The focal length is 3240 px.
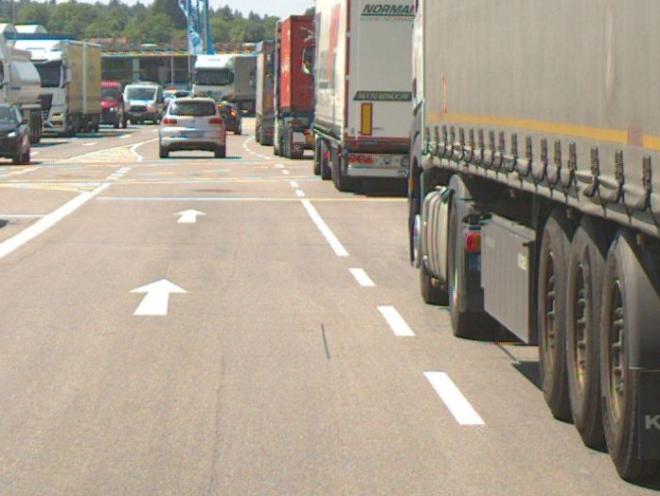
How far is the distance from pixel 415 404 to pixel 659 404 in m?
3.77

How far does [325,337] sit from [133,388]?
385cm

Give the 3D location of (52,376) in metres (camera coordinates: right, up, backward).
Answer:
(-1.56, -0.72, -18.26)

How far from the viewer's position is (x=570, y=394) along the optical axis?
1769 centimetres

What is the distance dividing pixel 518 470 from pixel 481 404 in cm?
297

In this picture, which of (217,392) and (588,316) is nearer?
(588,316)

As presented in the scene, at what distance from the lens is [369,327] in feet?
74.1

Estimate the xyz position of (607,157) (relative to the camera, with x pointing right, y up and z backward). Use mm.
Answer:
(1207, 391, -14219)

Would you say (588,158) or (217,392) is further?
(217,392)

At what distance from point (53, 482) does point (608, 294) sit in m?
2.82

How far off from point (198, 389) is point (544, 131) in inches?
92.3

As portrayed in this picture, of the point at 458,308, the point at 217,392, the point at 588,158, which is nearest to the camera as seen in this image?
the point at 588,158

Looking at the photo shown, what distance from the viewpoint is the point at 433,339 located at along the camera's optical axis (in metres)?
21.5

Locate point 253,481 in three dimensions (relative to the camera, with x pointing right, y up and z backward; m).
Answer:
(-0.32, -0.96, -13.54)

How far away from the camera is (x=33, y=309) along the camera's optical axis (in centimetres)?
2389

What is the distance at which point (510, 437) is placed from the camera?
15.4 m

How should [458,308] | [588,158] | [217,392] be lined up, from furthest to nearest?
[458,308] > [217,392] > [588,158]

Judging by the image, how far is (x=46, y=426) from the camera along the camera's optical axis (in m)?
15.6

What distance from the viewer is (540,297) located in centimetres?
1813

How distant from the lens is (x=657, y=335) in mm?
13344

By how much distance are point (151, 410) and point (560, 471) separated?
122 inches

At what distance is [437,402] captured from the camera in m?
17.0
